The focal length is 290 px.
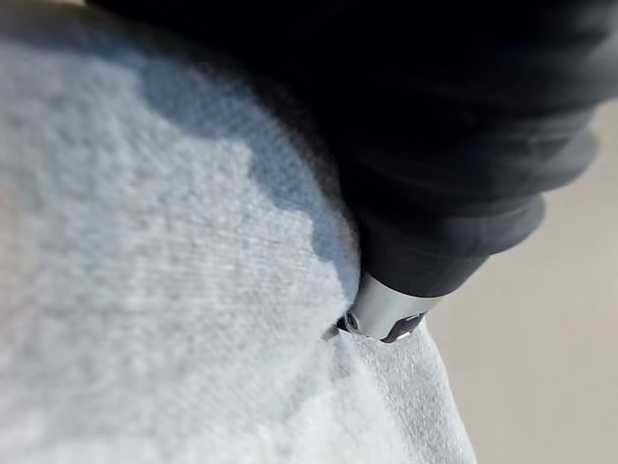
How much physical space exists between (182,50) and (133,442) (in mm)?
83

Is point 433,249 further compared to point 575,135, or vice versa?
point 433,249

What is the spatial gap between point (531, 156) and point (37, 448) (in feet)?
0.32

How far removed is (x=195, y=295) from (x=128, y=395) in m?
0.02

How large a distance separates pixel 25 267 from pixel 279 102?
0.204 feet

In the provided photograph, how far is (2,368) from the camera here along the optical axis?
0.05m

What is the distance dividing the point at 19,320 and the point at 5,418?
0.01 meters

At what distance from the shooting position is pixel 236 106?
0.07 m

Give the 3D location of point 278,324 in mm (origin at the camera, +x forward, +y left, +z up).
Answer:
(88, 12, -25)

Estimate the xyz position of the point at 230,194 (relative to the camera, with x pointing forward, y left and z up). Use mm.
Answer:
(71, 21, 11)

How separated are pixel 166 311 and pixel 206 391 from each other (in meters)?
0.03

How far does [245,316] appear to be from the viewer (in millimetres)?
79

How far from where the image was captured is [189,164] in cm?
6.5

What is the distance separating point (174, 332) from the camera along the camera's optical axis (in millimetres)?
66

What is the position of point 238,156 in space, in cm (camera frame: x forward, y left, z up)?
(7.1, 1.9, 2.1)

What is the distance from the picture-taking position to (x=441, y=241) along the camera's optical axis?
8.0cm

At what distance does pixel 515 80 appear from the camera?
0.05 metres

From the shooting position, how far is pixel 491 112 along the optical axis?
0.145 feet

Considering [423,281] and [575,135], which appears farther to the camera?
[423,281]

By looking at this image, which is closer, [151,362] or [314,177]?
[151,362]

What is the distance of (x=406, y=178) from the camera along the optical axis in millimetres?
66
